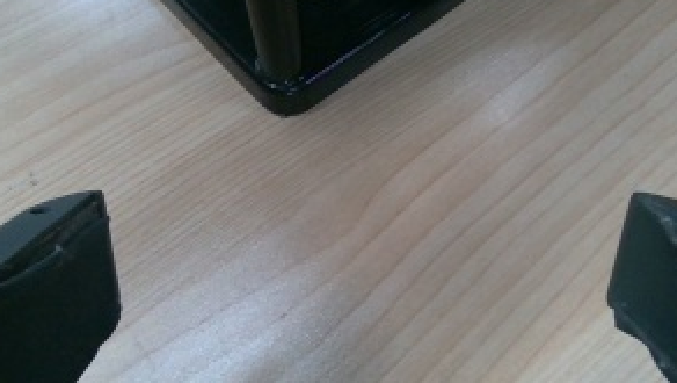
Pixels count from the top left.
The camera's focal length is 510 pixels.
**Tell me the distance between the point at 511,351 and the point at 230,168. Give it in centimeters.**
11

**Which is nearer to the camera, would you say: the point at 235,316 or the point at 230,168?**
point at 235,316

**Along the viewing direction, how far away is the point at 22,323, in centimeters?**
7

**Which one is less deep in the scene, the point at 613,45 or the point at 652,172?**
point at 652,172

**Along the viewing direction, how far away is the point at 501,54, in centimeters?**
20

